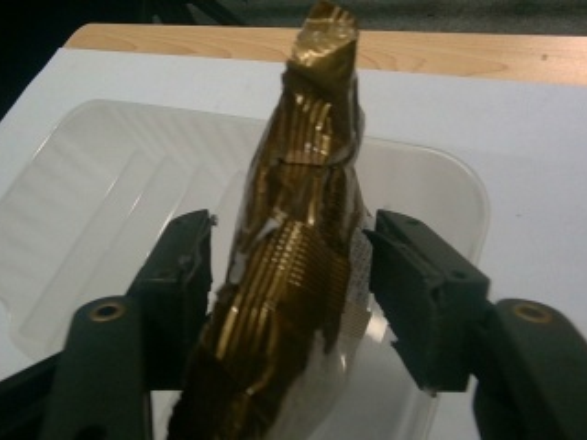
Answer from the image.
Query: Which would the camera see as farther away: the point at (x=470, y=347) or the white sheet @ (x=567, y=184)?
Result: white sheet @ (x=567, y=184)
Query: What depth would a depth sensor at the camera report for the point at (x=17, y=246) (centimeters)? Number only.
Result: 22.0
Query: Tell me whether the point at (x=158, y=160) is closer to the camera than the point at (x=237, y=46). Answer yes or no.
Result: Yes.
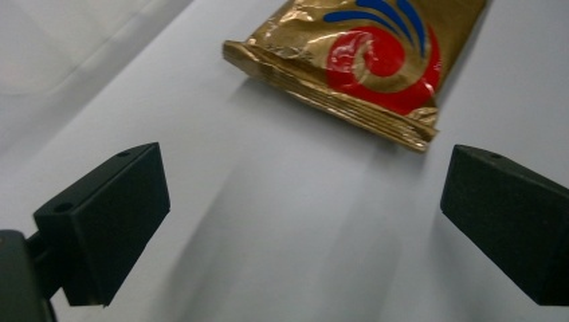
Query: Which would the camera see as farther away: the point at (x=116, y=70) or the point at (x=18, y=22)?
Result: point at (x=116, y=70)
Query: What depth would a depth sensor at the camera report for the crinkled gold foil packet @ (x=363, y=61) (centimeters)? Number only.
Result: 12.2
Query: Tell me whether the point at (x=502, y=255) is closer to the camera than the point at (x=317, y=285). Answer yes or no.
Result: Yes.
